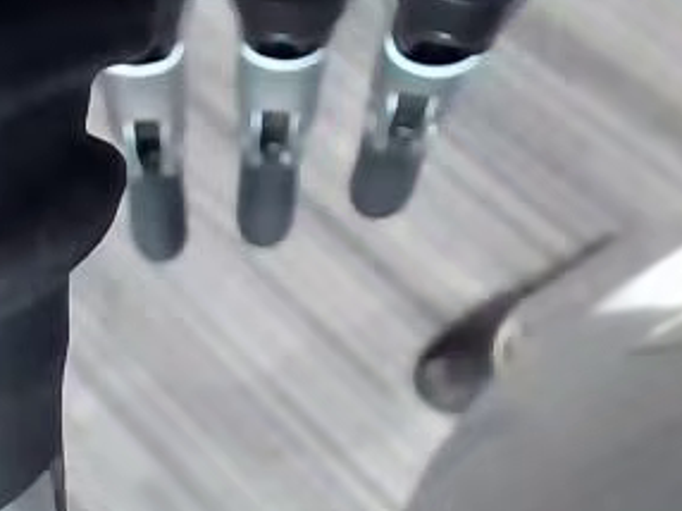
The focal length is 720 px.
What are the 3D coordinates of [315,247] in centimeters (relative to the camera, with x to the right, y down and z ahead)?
(-2.3, -0.6, 64.8)

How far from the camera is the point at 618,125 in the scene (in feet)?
1.986

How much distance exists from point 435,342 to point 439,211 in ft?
0.360

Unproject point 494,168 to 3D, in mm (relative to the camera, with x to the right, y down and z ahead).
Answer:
(122, -68, 622)

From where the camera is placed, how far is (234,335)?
65.2 centimetres

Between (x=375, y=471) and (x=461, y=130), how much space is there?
29.4 centimetres

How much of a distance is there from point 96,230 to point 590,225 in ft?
1.878

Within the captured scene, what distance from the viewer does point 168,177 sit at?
0.166 meters

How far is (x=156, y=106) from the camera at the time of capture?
14.8 centimetres

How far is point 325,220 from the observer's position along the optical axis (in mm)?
650

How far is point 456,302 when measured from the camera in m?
0.607

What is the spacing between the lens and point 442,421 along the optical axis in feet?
1.946

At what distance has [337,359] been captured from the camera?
0.623 meters

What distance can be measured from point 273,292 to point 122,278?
0.160m

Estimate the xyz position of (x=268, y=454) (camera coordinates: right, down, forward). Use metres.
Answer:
(-0.064, 0.178, 0.622)

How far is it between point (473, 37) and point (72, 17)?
0.286ft

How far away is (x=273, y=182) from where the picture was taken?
18.8cm
